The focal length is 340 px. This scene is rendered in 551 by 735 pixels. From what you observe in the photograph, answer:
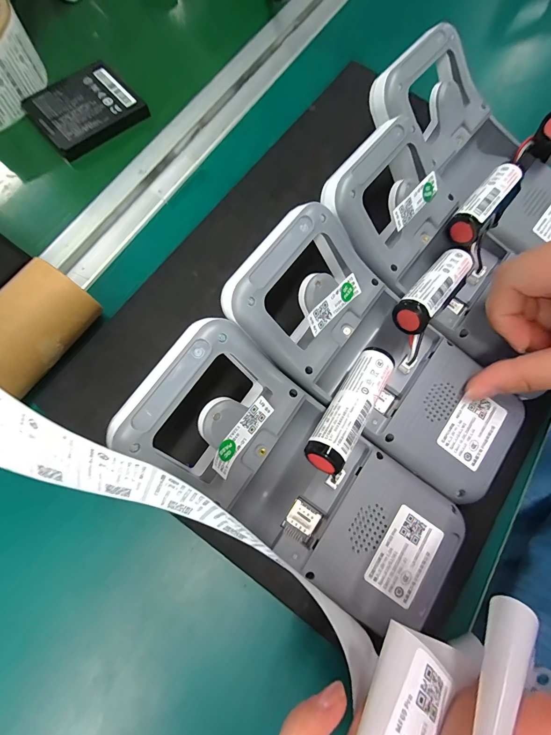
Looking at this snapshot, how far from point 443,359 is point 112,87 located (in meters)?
0.314

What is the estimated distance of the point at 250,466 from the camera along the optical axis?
16.3 cm

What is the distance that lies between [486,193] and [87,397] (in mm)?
253

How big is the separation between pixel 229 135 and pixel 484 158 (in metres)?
0.188

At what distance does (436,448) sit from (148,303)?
185mm

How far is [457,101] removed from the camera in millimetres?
210

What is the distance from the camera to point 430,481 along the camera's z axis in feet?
0.593

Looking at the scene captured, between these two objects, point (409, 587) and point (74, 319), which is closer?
point (409, 587)

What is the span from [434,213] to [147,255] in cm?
18.5

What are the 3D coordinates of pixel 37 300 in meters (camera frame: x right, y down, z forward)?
(-0.123, -0.035, 0.178)

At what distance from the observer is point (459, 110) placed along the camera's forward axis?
0.214m

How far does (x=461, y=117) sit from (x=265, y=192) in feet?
0.433

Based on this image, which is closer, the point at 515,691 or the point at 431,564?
the point at 515,691

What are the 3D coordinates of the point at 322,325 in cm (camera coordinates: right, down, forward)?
(2.3, -2.1, 17.1)

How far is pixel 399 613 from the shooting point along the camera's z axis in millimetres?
157

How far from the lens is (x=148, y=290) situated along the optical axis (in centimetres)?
21.6

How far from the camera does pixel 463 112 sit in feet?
0.710

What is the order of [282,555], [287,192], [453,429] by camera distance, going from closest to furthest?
[282,555]
[453,429]
[287,192]

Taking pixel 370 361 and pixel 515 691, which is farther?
pixel 370 361

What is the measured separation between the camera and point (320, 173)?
9.60 inches

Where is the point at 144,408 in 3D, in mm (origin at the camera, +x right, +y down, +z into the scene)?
(-53, 17, 138)

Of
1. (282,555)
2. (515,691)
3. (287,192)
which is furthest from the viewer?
(287,192)

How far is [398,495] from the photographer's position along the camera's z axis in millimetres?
169
